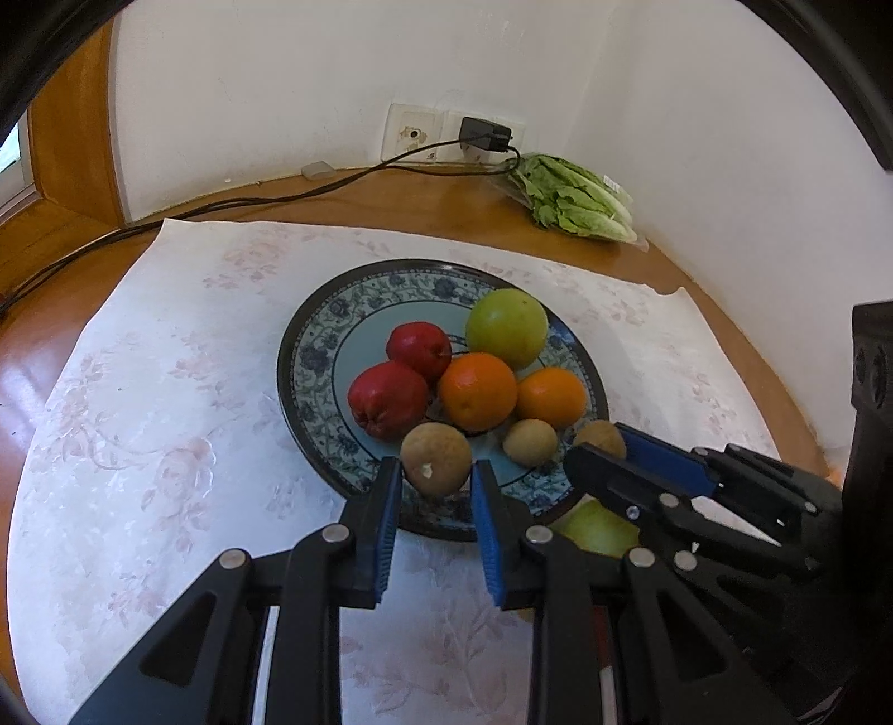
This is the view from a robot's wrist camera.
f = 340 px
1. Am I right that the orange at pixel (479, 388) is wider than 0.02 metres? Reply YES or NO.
YES
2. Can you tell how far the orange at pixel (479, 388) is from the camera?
0.143 metres
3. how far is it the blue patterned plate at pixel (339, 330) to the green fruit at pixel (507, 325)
0.088 metres
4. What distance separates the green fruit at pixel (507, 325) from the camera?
0.164 metres
